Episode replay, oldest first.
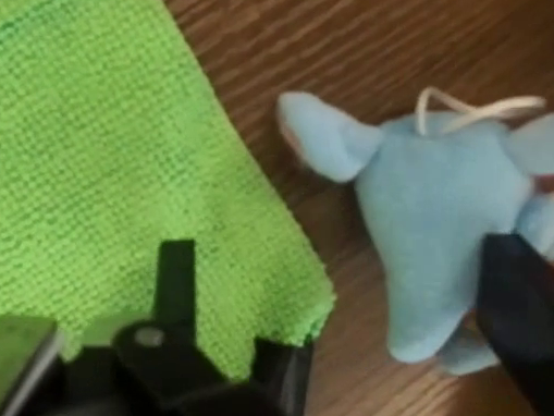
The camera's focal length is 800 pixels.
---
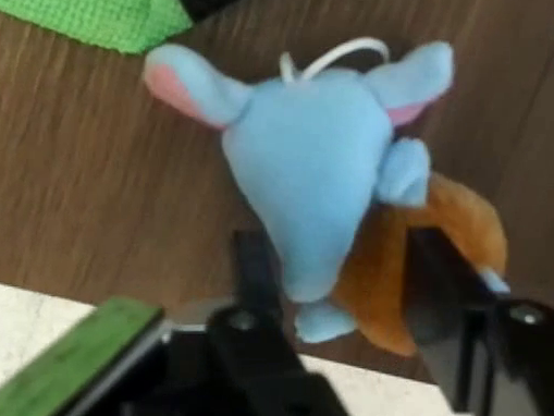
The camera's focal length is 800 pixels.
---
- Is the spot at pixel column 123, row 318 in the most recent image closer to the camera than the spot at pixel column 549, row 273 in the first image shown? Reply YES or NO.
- YES
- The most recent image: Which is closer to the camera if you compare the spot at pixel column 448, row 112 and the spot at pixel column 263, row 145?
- The spot at pixel column 263, row 145
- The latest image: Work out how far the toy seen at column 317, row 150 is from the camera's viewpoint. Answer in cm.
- About 17.0 cm
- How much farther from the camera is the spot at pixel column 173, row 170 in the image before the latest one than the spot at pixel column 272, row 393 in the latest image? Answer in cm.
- 7.5 cm
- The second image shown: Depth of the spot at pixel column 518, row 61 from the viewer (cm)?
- About 20.1 cm
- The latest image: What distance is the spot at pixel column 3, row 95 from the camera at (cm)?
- About 18.7 cm
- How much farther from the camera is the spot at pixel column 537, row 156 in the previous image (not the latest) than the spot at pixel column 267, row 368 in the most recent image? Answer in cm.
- 5.4 cm
